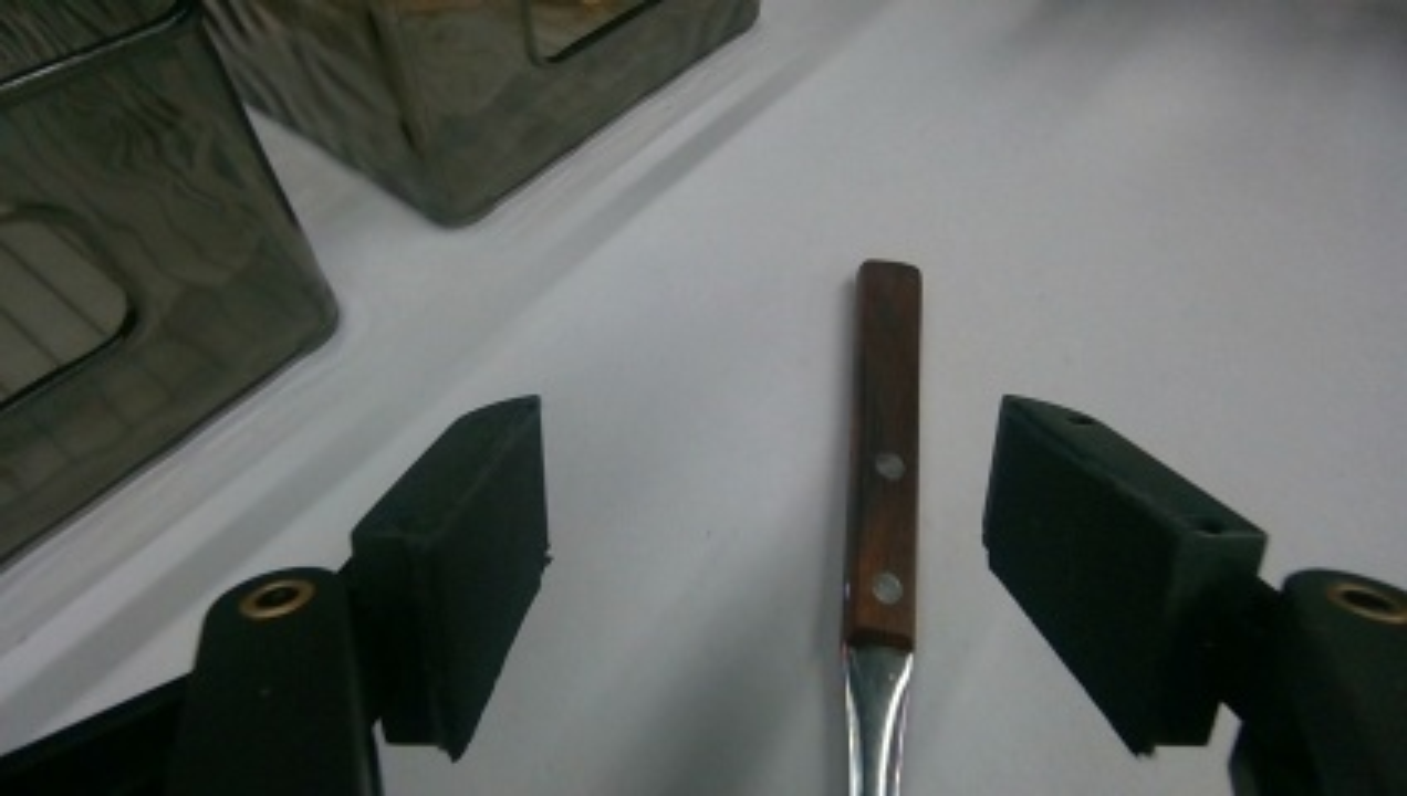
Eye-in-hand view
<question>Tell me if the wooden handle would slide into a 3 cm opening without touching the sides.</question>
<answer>yes</answer>
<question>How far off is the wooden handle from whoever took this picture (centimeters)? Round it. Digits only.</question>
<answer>14</answer>
